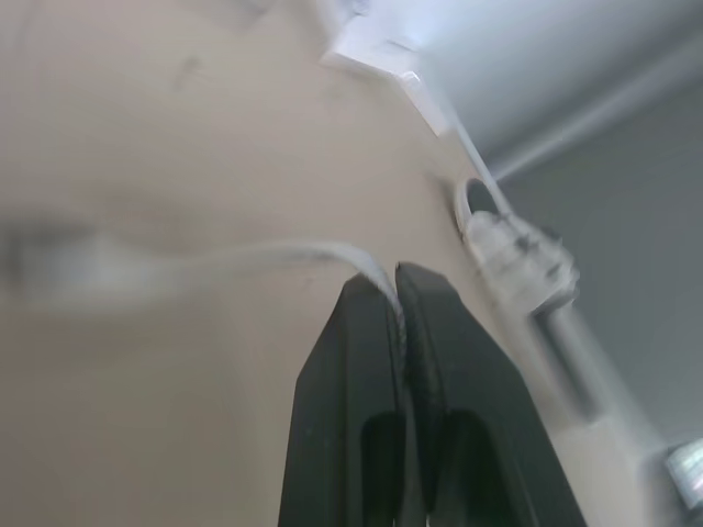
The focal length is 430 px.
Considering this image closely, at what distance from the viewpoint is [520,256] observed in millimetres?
401

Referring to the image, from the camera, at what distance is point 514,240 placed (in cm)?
40.9

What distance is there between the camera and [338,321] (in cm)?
7.3

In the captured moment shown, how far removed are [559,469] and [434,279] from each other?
0.04 m

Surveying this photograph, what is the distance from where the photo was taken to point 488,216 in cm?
43.4

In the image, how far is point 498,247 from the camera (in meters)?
0.41

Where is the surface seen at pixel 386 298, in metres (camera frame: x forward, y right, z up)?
(0.078, 0.006, -0.006)

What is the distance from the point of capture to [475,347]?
67mm

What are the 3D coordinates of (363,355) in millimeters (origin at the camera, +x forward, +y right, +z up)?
(66, 2, -14)

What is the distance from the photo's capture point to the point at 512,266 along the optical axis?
0.40 meters

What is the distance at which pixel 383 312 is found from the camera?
0.07 meters

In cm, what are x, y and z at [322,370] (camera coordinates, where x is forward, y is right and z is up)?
(6.6, -0.5, -1.6)

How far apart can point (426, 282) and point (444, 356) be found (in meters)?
0.02

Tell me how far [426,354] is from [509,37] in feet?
3.10

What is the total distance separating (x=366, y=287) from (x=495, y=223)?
1.215 ft

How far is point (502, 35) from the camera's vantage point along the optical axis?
0.83 meters

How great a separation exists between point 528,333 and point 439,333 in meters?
0.35
